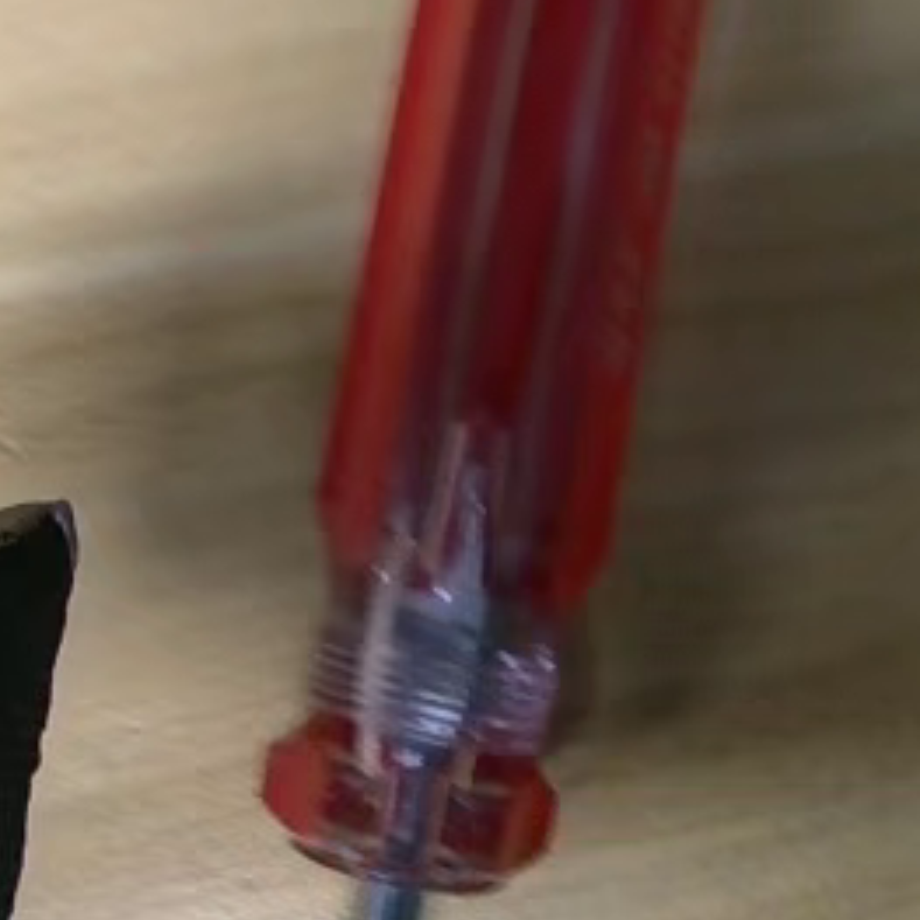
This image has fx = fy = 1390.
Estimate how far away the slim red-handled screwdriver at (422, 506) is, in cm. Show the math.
True size ≈ 2.4 cm
Endpoints: (319, 487), (607, 542)
Size in pixels = √((607 - 319)² + (542 - 487)²) = 293 px
Depth = focal length × true size / size in pixels = 1390 × 2.4 / 293 = 11.4 cm
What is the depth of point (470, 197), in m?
0.108
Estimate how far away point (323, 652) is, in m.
0.113
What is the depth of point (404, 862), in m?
0.108
